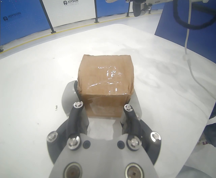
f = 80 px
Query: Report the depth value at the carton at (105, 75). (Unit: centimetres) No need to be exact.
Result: 11
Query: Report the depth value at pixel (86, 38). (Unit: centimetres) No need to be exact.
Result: 39
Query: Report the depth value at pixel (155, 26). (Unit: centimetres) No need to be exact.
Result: 249
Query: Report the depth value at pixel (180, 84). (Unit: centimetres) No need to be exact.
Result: 20
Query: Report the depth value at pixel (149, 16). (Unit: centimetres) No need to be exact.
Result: 337
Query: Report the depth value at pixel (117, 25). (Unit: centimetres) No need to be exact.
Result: 50
